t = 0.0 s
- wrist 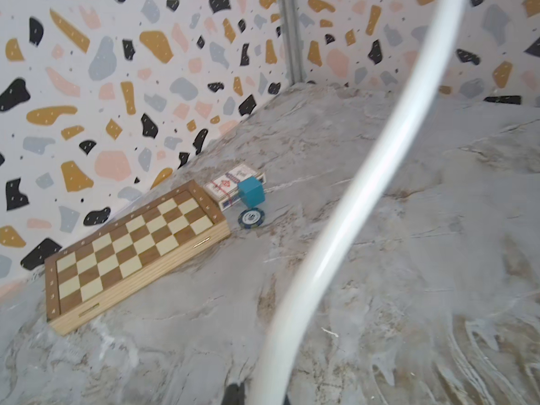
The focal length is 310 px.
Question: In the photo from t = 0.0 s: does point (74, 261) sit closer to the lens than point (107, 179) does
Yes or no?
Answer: yes

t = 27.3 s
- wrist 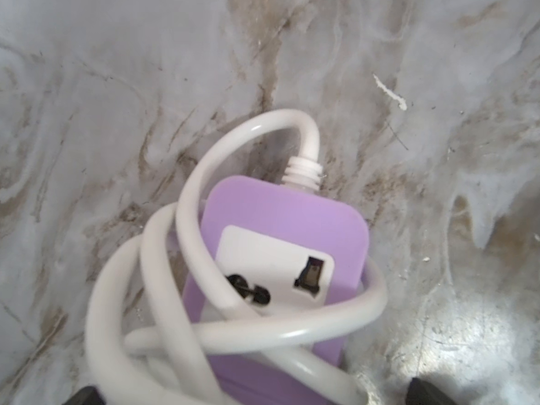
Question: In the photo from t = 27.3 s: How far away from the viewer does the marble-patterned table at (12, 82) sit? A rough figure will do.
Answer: 15 cm

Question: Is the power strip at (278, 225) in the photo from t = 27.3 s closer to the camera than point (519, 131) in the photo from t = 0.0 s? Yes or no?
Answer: yes

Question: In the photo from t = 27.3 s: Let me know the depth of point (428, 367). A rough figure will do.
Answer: 13 cm

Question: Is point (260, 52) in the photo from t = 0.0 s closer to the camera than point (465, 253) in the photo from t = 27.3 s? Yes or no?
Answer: no

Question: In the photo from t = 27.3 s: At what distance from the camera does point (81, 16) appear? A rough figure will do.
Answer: 15 cm

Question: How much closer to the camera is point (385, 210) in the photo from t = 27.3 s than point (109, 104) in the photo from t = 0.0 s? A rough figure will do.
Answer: 36 cm

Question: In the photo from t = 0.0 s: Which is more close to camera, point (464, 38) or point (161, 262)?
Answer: point (161, 262)

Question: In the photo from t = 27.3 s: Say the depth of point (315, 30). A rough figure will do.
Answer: 13 cm

